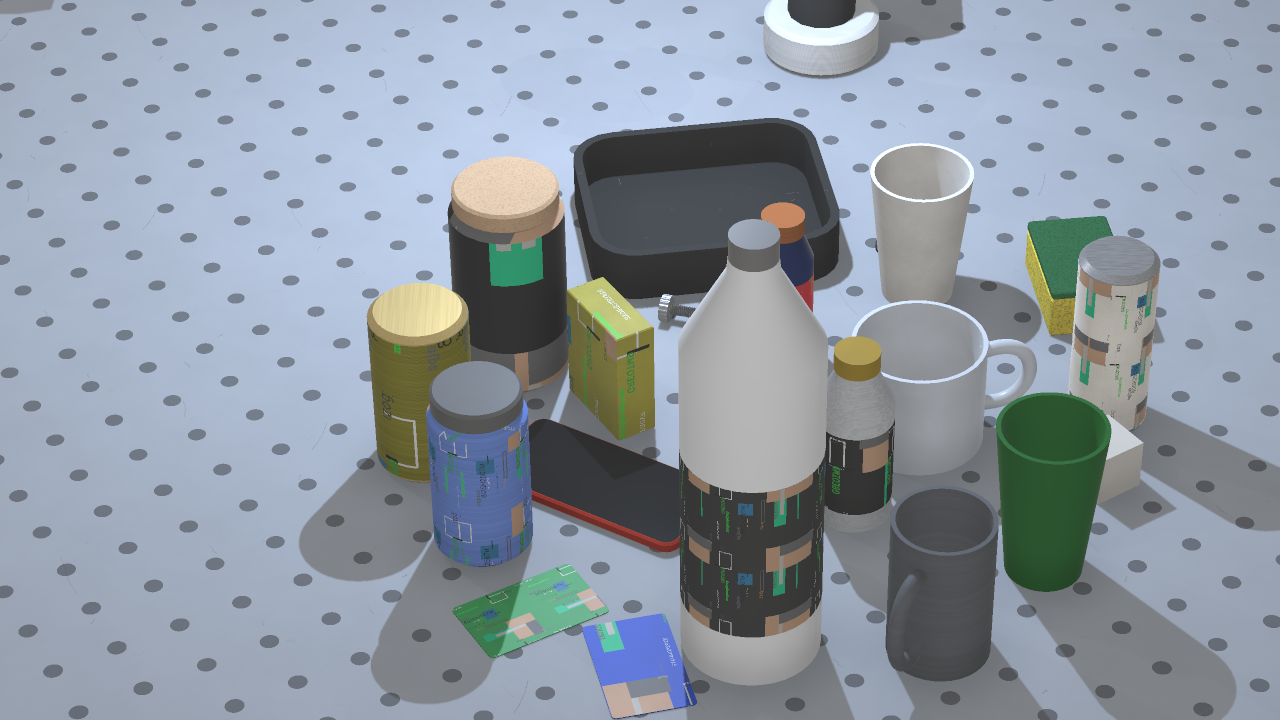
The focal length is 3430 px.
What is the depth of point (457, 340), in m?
2.215
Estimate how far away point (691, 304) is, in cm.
242.8
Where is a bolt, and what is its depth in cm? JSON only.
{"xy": [672, 309], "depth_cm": 240.5}
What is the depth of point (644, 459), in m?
2.280
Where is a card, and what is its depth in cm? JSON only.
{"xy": [530, 610], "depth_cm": 217.4}
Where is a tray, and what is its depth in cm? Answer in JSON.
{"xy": [692, 199], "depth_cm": 252.5}
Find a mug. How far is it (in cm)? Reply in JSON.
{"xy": [939, 381], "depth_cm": 223.0}
